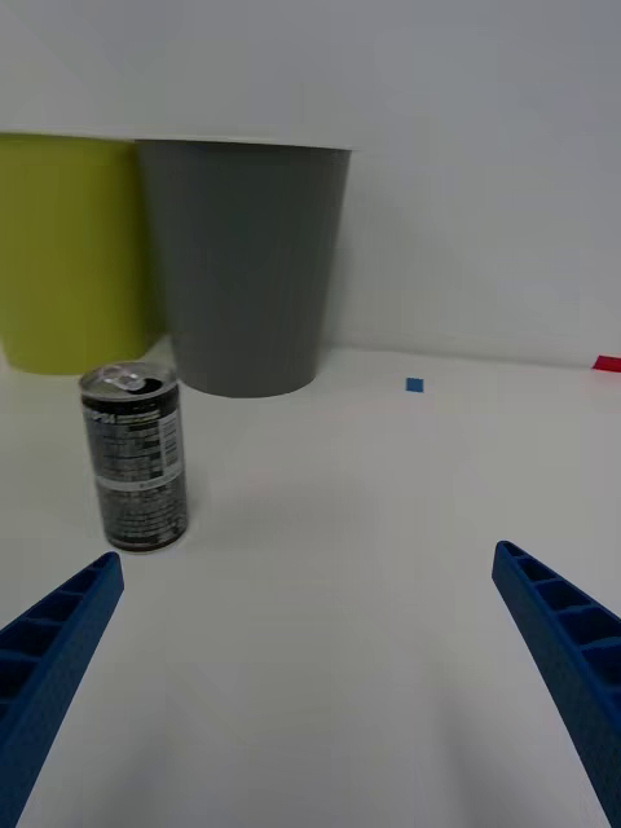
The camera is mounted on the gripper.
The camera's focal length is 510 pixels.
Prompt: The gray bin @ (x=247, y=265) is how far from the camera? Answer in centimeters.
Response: That's 44.5 cm.

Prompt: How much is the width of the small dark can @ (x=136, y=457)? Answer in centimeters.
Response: About 5.0 cm across.

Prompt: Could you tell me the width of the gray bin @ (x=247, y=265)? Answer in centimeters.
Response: Maybe 16.5 cm.

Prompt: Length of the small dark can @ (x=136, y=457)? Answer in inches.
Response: Approximately 4.4 in.

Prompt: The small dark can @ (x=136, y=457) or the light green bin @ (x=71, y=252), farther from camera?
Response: That would be the light green bin.

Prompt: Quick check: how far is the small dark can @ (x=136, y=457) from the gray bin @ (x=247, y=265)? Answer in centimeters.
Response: 23.5 cm or so.

